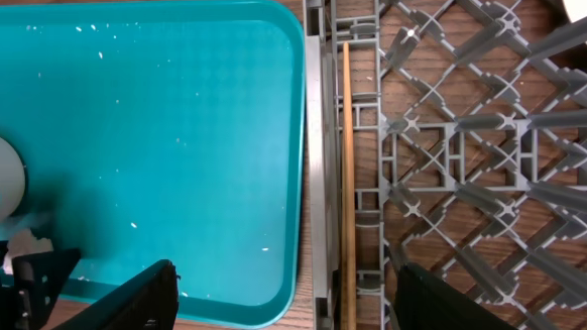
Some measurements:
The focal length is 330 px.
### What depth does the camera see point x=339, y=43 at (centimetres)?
Roughly 27.0 cm.

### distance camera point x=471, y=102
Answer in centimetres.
About 27.3 cm from the camera.

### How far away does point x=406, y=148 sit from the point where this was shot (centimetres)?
It's roughly 28.0 cm from the lens.

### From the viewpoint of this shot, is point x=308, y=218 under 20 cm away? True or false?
False

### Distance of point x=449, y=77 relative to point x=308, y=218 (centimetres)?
Best guess: 17.2 cm.

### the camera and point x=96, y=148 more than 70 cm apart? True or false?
False

